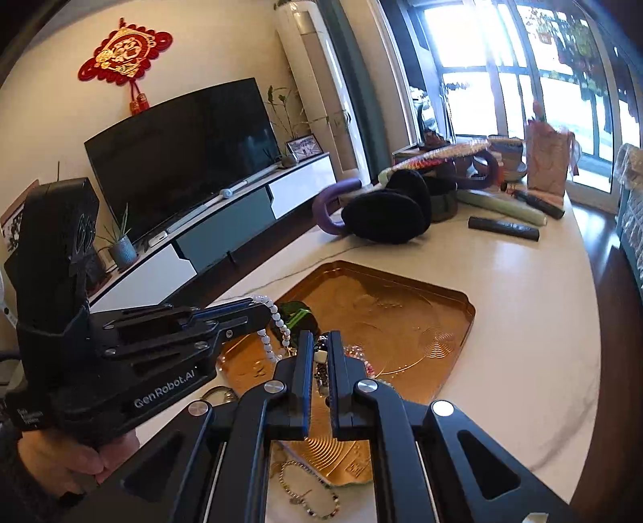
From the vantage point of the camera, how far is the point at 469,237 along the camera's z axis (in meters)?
0.381

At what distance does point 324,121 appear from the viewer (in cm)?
152.2

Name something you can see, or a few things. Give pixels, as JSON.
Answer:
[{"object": "white bead necklace", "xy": [277, 322]}]

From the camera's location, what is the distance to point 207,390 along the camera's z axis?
0.267m

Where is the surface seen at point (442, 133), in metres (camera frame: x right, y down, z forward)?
(1.500, -1.716, 2.402)

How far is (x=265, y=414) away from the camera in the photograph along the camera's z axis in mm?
62

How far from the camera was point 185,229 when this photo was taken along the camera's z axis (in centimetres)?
106.5

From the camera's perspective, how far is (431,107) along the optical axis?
210.8 cm

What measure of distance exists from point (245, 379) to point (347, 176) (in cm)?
176.3

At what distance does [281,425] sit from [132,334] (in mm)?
122

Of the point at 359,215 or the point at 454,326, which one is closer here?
the point at 454,326

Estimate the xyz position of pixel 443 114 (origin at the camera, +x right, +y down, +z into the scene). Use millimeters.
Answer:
(1534, -1985, 2334)

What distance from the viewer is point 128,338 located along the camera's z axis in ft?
0.383

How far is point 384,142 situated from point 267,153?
106.0cm

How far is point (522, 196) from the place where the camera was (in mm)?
412

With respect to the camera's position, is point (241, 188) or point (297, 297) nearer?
point (297, 297)

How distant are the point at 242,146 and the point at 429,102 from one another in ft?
7.169

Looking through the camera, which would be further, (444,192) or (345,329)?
(444,192)
